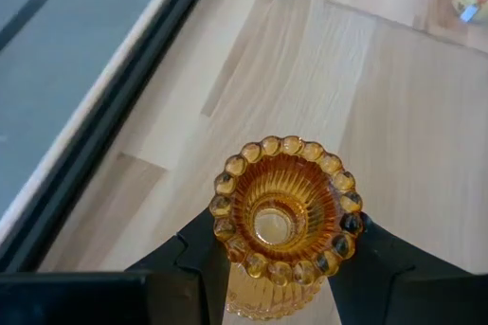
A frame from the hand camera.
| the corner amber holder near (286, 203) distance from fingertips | 1.6 centimeters |
